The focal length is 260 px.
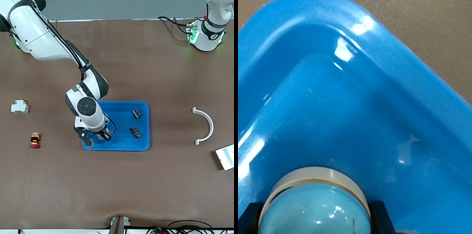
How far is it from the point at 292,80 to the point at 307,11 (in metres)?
0.042

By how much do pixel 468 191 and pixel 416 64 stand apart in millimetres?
84

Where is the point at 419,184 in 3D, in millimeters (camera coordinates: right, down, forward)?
(37, 38, 153)

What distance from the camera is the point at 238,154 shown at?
0.145 metres

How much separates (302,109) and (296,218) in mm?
57

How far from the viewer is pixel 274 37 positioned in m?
0.109

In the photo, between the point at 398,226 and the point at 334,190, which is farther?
the point at 398,226

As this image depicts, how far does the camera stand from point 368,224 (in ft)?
0.407

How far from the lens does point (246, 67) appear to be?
10.9 cm

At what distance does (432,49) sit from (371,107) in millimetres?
45

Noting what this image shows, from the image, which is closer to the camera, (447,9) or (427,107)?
(427,107)

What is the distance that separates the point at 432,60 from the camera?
0.479ft

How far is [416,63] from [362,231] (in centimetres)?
7.8

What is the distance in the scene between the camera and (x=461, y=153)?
130mm

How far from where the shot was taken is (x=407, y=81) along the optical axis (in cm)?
11.6

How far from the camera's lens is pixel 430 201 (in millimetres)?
155

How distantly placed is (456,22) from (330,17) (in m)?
0.072

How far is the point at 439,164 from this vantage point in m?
0.150

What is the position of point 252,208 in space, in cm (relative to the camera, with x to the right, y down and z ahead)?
(-5.7, 5.1, 14.1)

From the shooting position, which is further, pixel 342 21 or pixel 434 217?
pixel 434 217

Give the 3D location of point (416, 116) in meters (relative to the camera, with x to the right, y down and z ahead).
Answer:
(0.030, 0.000, 0.131)
